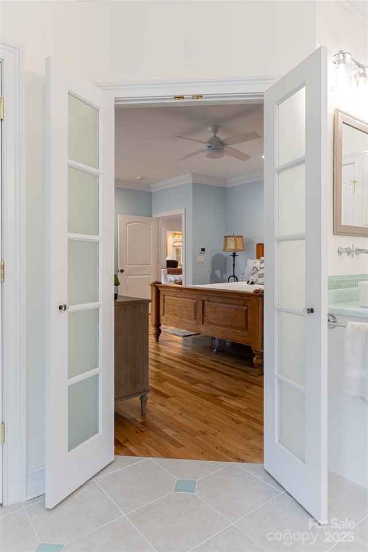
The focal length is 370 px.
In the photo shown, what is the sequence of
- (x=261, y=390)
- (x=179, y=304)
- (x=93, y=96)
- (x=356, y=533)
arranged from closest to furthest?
(x=356, y=533), (x=93, y=96), (x=261, y=390), (x=179, y=304)

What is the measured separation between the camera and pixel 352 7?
7.70 feet

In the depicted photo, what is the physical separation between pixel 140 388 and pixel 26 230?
5.03 ft

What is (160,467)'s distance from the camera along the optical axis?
6.97ft

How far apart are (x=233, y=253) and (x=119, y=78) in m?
5.33

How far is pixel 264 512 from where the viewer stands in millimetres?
1721

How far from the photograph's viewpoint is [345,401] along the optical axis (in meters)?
2.02

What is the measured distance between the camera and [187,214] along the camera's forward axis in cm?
705

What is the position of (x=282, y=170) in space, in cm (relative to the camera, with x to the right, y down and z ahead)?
(51, -55, 191)

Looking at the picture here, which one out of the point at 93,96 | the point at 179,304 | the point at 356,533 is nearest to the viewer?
the point at 356,533

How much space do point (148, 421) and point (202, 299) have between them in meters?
2.21

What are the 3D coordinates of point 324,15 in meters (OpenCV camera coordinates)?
(0.83, -1.53, 2.16)

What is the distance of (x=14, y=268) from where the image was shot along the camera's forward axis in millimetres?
1786

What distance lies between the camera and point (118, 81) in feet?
7.04

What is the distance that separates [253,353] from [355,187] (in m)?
2.62

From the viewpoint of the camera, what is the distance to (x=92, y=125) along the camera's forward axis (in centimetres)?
201

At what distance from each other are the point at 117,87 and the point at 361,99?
1.53 metres

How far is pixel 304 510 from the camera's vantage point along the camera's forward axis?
68.0 inches

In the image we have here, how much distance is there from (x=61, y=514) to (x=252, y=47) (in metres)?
2.63

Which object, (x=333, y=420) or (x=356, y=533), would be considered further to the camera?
(x=333, y=420)

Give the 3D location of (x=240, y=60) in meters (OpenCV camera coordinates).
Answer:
(0.33, -1.24, 2.11)

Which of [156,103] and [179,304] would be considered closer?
[156,103]

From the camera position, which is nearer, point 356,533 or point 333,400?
point 356,533
